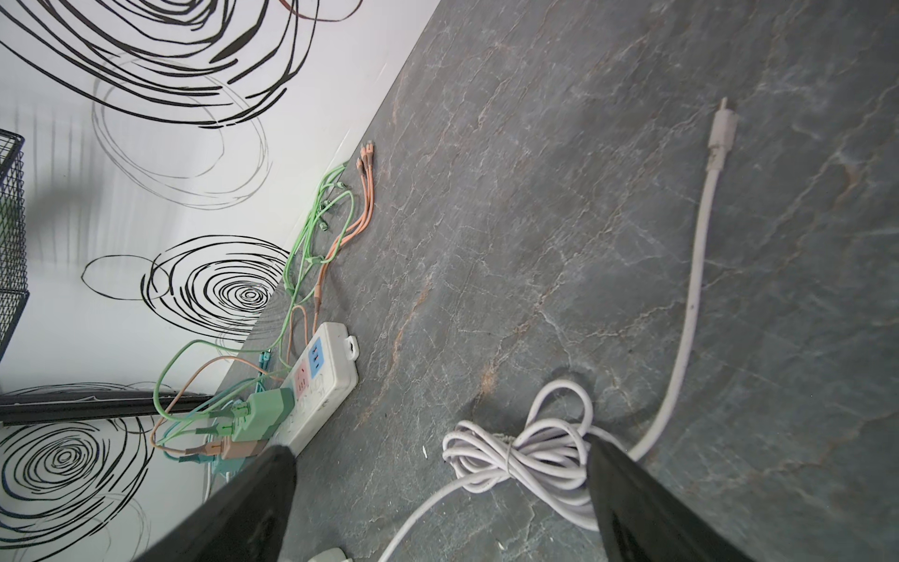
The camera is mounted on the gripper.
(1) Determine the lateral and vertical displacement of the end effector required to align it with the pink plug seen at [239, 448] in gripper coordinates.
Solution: 261 mm left and 274 mm down
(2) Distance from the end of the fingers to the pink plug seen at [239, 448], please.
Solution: 431 mm
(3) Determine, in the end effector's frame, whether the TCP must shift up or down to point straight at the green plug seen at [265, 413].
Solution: down
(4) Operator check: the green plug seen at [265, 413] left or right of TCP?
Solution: left
